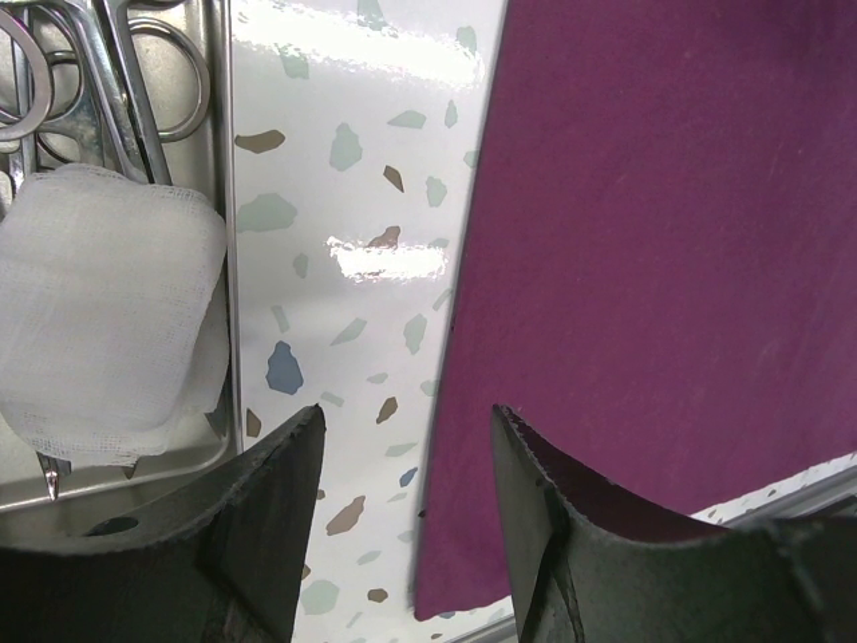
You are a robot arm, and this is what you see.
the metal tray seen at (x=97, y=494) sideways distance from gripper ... Left 10.2 cm.
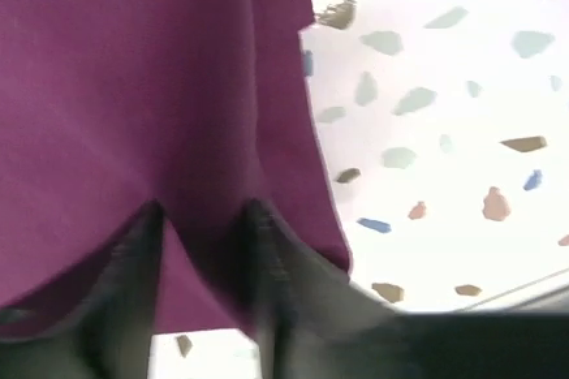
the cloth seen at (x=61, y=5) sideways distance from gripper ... Left 4.1 cm.
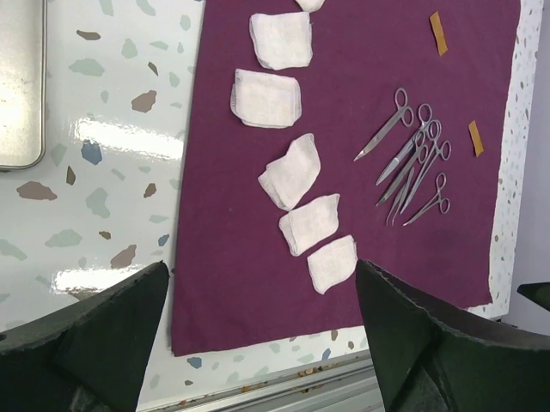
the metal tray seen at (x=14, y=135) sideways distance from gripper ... Left 15.7 cm.
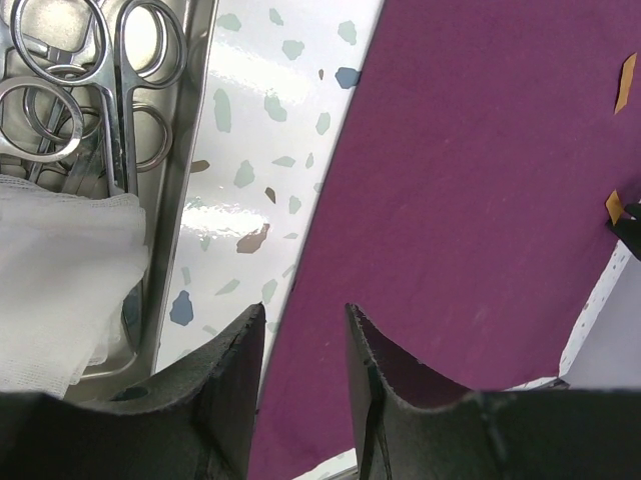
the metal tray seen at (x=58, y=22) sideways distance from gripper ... Left 8.4 cm.
